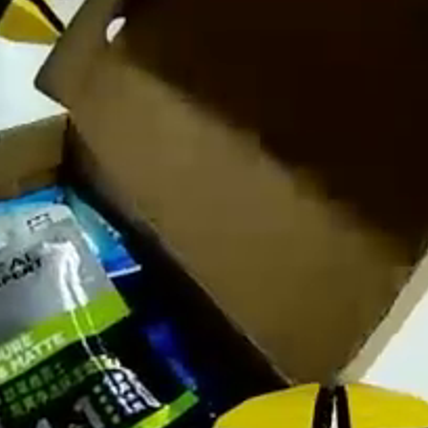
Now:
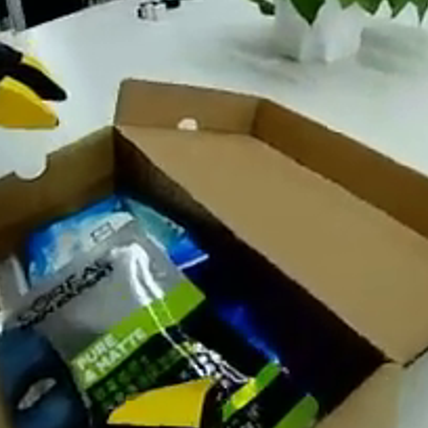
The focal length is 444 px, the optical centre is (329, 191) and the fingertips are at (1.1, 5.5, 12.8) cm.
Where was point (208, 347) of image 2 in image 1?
[125, 365]
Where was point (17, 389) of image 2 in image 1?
out of view
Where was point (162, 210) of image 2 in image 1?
[101, 211]
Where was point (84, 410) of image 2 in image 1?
out of view
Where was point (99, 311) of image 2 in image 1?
[22, 307]
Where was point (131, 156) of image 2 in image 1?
[78, 148]
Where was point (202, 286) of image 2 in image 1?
[128, 299]
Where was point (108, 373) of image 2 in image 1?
[20, 374]
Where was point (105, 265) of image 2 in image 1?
[35, 259]
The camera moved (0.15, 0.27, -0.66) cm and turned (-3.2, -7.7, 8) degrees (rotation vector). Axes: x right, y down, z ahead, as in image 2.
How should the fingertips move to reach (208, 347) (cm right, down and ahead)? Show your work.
Same point in image 1: (125, 365)
Lens distortion: too large to triangulate
Depth: about 17.9 cm
Right of the camera: about -5.2 cm
Down from the camera: about 6.7 cm
From the fingertips = (right, down, depth) - fingertips = (-5.2, 6.7, 17.9) - (1.1, 5.5, 12.8) = (-6.3, 1.2, 5.1) cm
Would the fingertips close on that exact spot? no
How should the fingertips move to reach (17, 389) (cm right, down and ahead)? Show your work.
Same point in image 1: out of view, so can't triangulate
Depth: about 15.9 cm
Right of the camera: about -15.0 cm
Down from the camera: about 9.5 cm
From the fingertips = (right, down, depth) - fingertips = (-15.0, 9.5, 15.9) - (1.1, 5.5, 12.8) = (-16.1, 4.0, 3.1) cm
Would the fingertips close on that exact spot? no
